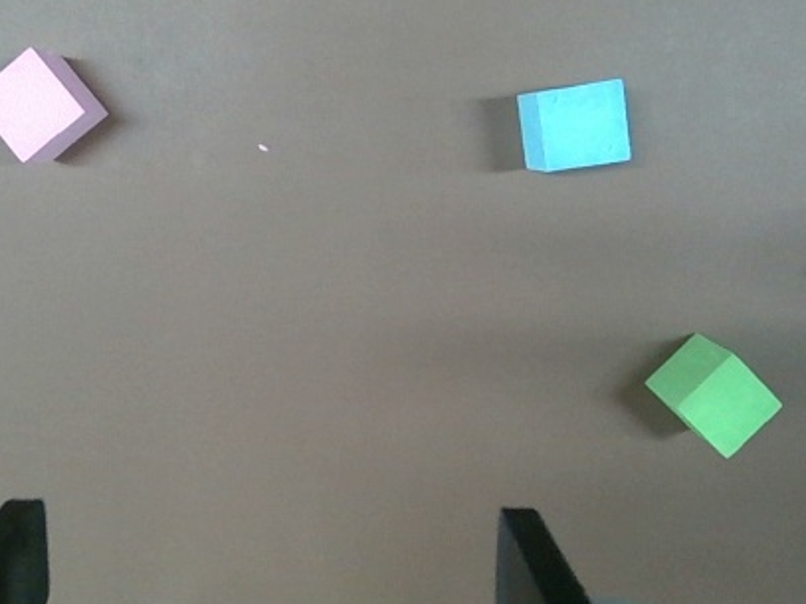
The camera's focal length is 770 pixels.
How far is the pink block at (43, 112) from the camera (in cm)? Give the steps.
Actual size ≈ 7.1 cm
Edge pixels: (6, 66), (70, 144)
Size in pixels = √((70 − 6)² + (144 − 66)²) = 101 px
Distance from the camera = focal length × actual size / size in pixels = 770 × 7.1 / 101 = 54.1 cm
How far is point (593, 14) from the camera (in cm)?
59.9
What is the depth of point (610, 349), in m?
0.64
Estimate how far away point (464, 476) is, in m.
0.66
